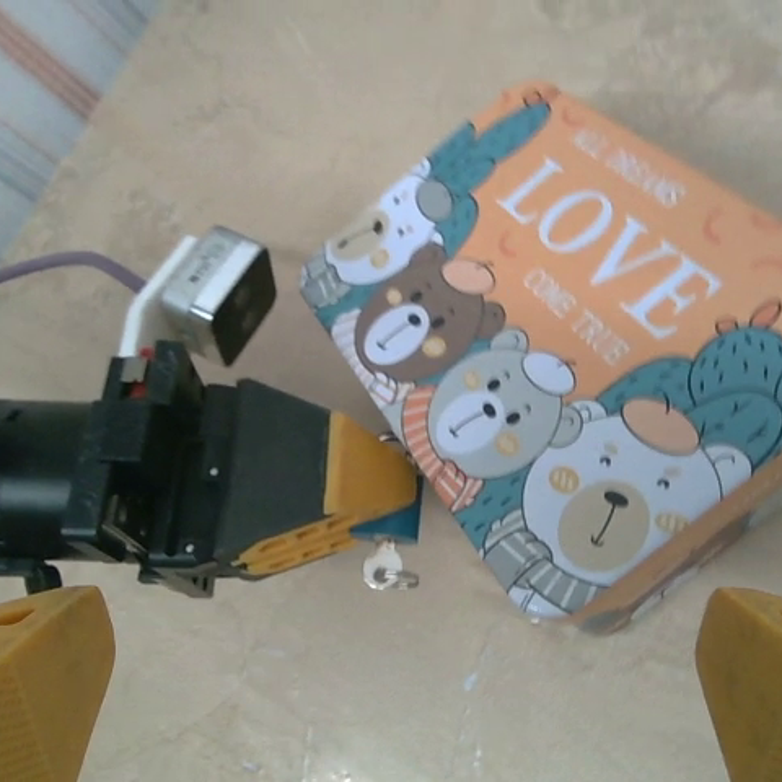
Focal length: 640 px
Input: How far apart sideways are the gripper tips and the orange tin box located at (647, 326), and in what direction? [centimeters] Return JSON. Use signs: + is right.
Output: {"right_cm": 7.3}
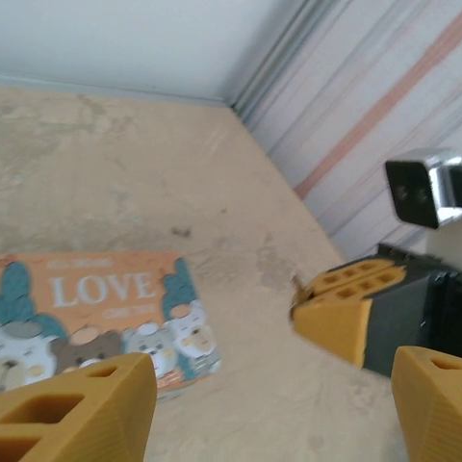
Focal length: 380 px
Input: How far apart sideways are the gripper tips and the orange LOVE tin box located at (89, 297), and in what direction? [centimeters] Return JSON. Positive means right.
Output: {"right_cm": -14.7}
